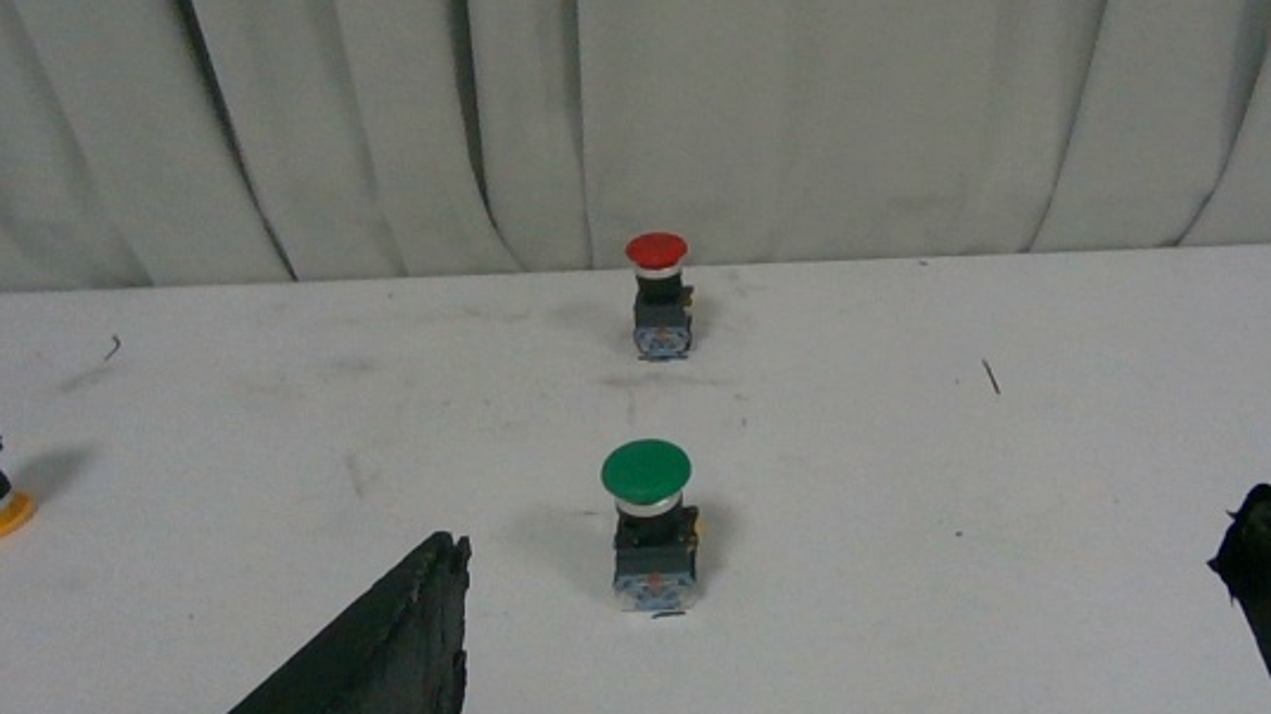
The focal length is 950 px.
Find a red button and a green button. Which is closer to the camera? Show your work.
Red button: at (653, 252), depth ≈ 58.5 cm
Green button: at (648, 473), depth ≈ 40.0 cm
Comparison: 40.0 < 58.5
Closer to the camera: green button
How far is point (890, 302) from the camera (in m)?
0.67
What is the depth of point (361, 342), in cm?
64.5
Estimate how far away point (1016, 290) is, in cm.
68.0
